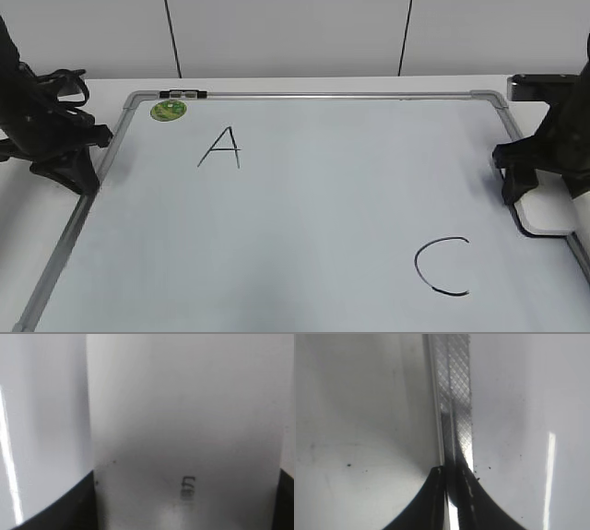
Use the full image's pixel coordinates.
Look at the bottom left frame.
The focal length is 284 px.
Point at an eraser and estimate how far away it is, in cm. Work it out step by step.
Pixel: (189, 424)
Endpoints: (91, 430), (282, 430)
Size in pixels = 282 - 91 = 191 px
Actual size ≈ 6.0 cm
Depth = focal length × actual size / size in pixels = 284 × 6.0 / 191 = 8.9 cm
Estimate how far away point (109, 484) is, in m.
0.092
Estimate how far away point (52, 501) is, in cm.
14.4
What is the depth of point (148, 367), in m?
0.084
